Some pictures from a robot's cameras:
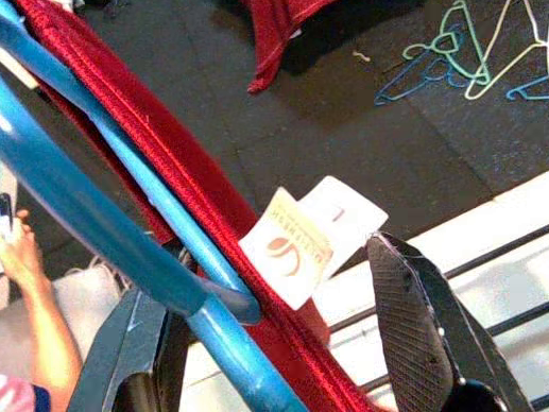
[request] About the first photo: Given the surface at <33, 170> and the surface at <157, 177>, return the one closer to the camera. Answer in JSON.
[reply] {"estimate": "surface at <33, 170>"}
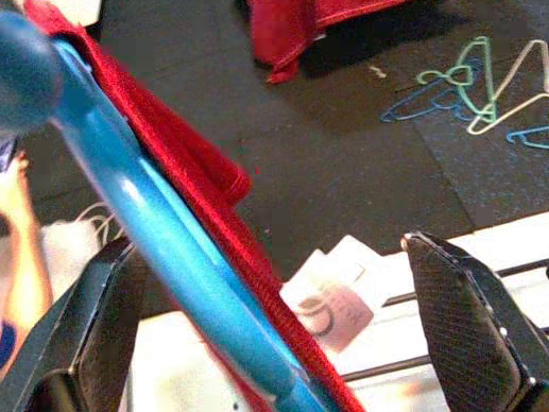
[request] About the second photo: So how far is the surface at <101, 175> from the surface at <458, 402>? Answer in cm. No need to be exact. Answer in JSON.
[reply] {"estimate_cm": 8}
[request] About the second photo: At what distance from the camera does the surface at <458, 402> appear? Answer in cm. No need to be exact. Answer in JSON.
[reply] {"estimate_cm": 8}
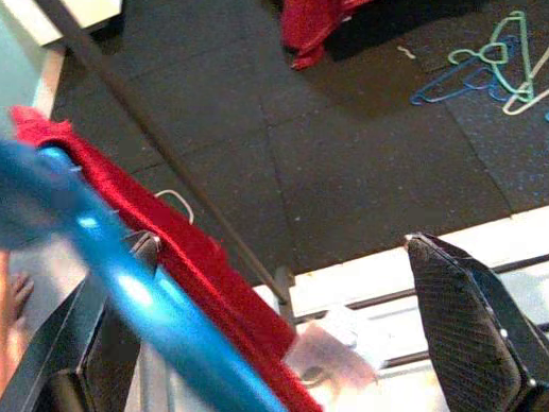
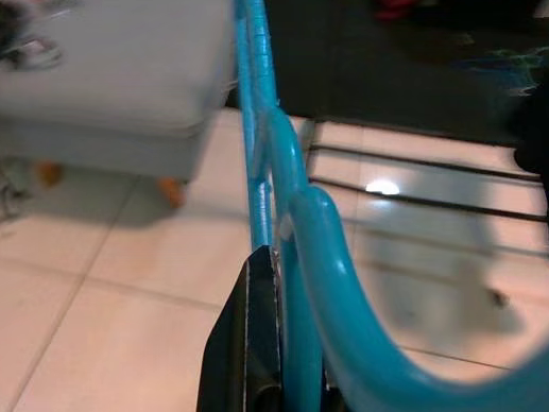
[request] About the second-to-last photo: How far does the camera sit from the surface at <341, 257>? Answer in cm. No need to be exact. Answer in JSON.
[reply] {"estimate_cm": 99}
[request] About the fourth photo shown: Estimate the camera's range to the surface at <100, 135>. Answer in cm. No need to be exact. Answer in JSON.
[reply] {"estimate_cm": 84}
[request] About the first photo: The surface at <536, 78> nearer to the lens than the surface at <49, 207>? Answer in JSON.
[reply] {"estimate": false}
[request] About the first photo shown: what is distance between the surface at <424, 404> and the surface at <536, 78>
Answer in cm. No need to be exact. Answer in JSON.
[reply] {"estimate_cm": 117}
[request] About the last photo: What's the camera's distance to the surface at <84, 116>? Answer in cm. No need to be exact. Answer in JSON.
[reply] {"estimate_cm": 80}
